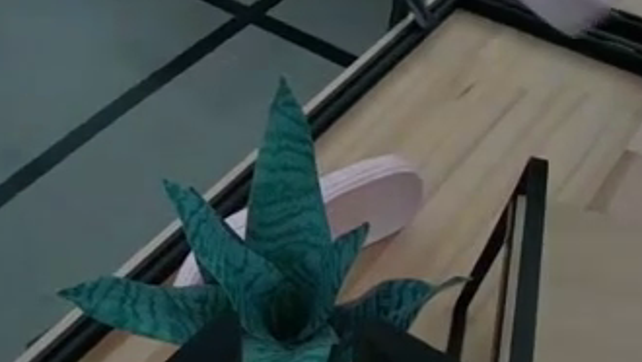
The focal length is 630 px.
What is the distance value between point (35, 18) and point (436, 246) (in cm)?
224.3

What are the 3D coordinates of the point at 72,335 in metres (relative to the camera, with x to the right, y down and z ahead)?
(-0.204, 0.126, 0.489)

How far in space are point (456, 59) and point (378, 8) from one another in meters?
1.733

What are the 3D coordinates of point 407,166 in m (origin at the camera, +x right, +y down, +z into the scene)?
(0.071, -0.011, 0.548)

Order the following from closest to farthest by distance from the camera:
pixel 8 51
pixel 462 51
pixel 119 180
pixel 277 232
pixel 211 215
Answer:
pixel 211 215
pixel 277 232
pixel 462 51
pixel 119 180
pixel 8 51

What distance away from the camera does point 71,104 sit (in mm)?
2021

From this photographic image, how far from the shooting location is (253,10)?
239.9cm

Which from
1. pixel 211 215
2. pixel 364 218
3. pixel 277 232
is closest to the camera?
pixel 211 215

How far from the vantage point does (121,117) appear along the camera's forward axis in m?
1.985

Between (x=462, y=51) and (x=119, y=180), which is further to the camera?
(x=119, y=180)

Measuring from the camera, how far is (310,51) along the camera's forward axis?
88.38 inches

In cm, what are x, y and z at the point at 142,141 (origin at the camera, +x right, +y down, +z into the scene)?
(-55.3, -12.5, 191.8)

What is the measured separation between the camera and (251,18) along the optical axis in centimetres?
235.9

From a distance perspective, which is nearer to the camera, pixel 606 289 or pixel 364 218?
pixel 606 289

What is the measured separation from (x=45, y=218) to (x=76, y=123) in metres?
0.398

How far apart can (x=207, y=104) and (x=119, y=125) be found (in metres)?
0.289

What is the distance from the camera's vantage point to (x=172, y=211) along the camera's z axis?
5.624 feet

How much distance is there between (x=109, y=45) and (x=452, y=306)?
2.003m

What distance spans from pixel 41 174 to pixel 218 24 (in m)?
0.895

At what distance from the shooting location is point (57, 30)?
2297mm

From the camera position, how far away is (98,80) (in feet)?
6.927

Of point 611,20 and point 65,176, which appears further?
point 65,176

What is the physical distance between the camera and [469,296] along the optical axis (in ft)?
1.756
